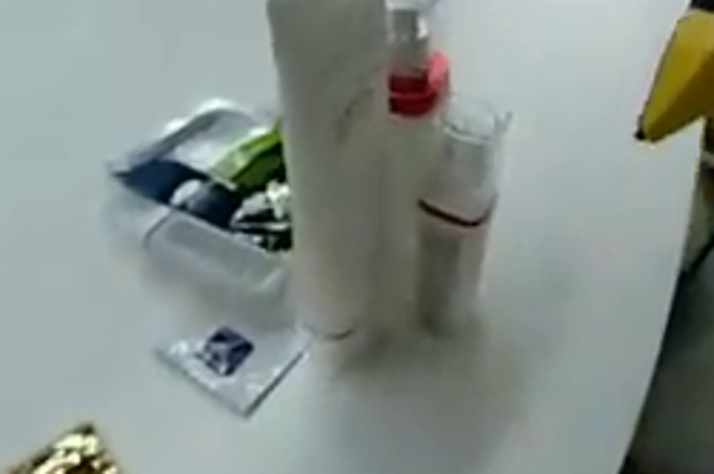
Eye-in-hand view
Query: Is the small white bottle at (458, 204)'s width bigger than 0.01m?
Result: yes
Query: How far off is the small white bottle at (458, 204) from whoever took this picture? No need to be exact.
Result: 0.23m
